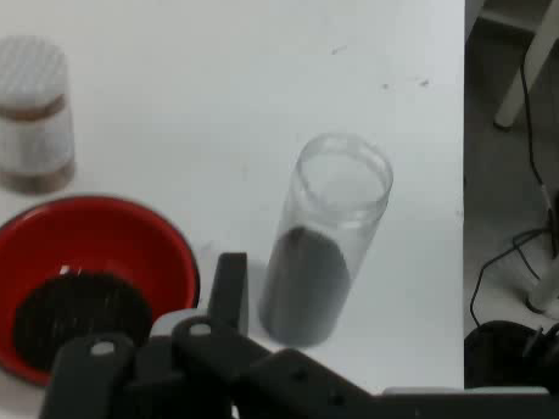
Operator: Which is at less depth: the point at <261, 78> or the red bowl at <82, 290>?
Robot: The red bowl at <82, 290>
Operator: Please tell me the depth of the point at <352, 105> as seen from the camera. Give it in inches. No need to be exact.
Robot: 30 inches
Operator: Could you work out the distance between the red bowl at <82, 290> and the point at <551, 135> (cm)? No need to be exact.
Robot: 125 centimeters
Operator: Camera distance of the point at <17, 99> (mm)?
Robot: 538 millimeters
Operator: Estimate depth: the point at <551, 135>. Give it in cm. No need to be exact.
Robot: 156 centimeters
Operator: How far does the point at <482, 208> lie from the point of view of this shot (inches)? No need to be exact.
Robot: 56 inches
